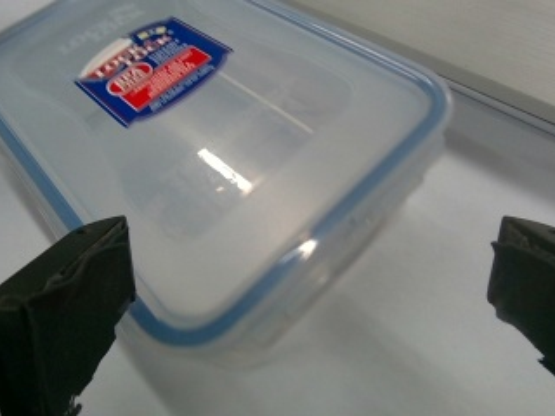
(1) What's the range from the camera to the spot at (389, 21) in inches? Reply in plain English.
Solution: 9.1 inches.
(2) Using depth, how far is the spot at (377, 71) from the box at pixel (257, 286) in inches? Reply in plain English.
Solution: ~3.4 inches
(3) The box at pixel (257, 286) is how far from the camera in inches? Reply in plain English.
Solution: The camera is 4.0 inches from the box at pixel (257, 286).
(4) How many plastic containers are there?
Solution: Just one.
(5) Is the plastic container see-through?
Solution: Yes, the container is made of clear, slightly cloudy plastic.
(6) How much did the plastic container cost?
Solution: I can't tell the container's price from the photo.
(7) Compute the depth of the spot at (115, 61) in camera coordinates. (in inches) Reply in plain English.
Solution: The spot at (115, 61) sits about 6.0 inches away.
